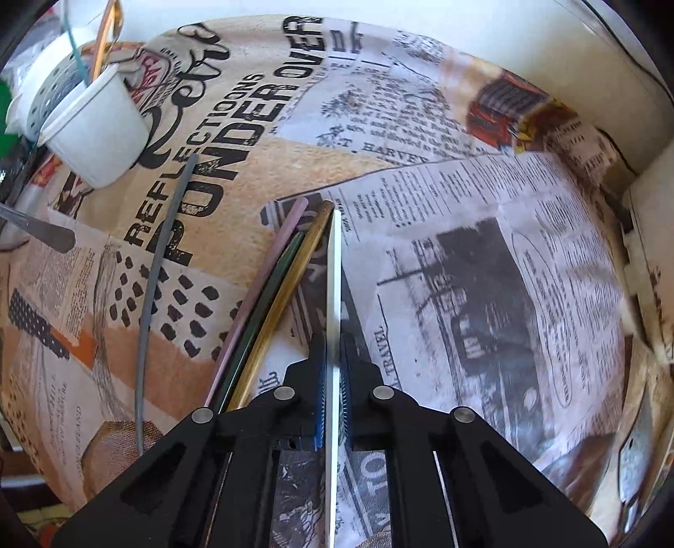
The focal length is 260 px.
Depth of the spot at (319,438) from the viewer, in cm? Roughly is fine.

7 centimetres

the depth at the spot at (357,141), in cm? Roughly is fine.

17 centimetres

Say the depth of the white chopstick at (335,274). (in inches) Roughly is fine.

5 inches

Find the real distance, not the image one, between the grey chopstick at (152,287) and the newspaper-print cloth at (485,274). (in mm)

204 millimetres

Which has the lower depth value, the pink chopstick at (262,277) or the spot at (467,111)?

the pink chopstick at (262,277)

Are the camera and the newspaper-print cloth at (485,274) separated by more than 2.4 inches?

yes

